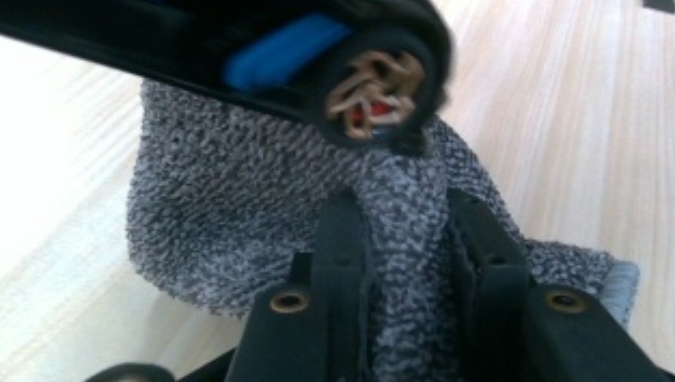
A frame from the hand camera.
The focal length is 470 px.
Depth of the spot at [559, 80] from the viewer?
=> About 248 millimetres.
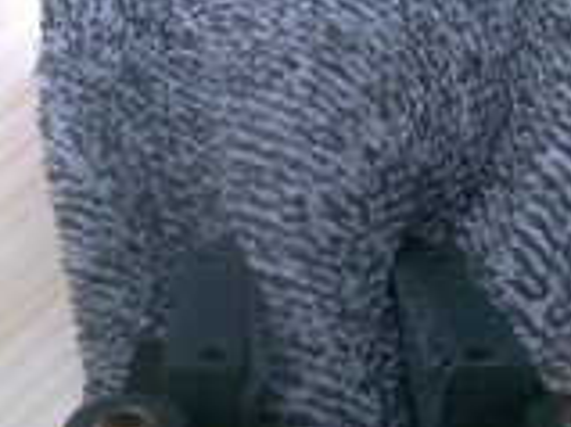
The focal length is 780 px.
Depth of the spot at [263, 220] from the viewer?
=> About 92 millimetres.
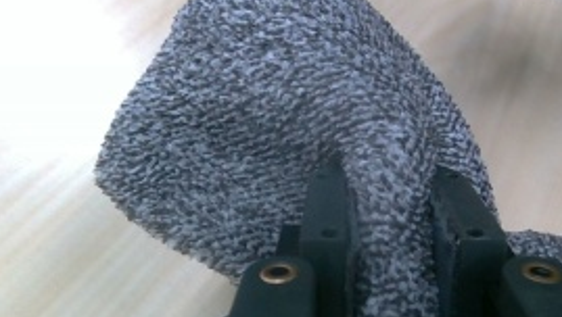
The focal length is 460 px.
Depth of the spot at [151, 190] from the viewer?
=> About 105 millimetres.
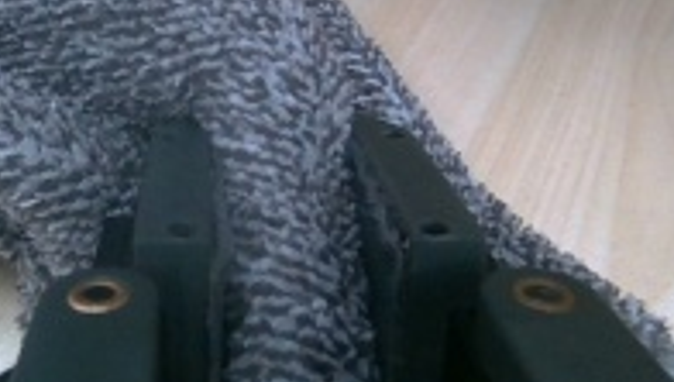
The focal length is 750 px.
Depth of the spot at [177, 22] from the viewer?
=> About 85 millimetres.
